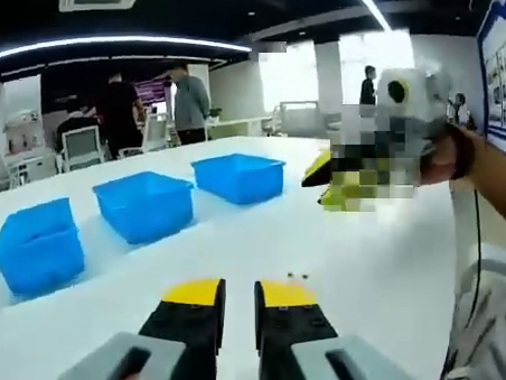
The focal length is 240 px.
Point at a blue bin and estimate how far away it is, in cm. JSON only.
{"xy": [244, 179], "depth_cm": 37.6}
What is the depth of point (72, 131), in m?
2.09
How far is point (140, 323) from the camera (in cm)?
15.3
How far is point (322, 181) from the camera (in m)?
0.21
